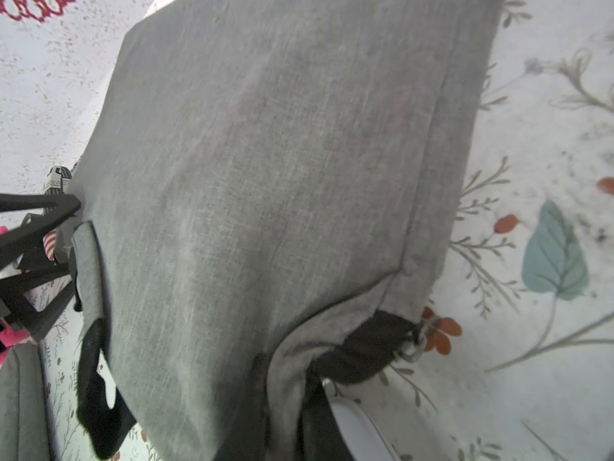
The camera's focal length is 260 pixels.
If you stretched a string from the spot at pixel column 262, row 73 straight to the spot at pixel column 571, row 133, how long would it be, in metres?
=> 0.128 m
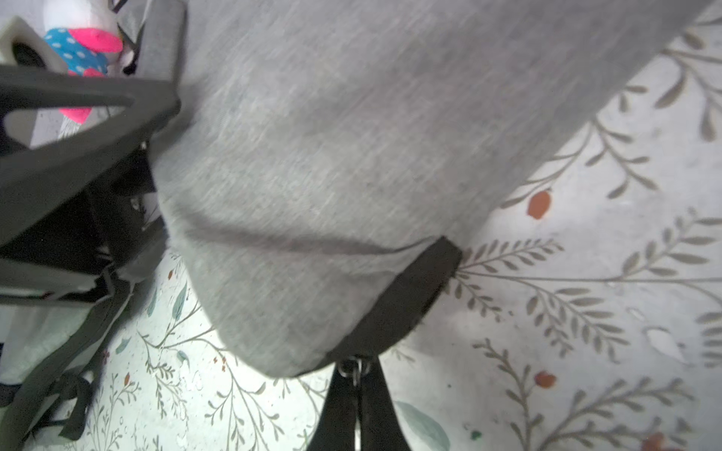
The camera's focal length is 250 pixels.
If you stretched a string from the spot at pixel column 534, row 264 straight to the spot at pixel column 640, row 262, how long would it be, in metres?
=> 0.030 m
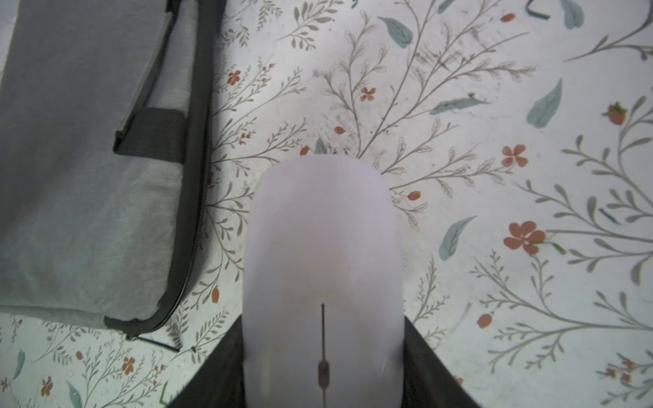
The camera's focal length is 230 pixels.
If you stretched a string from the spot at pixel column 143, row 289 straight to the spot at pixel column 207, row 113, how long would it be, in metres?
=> 0.137 m
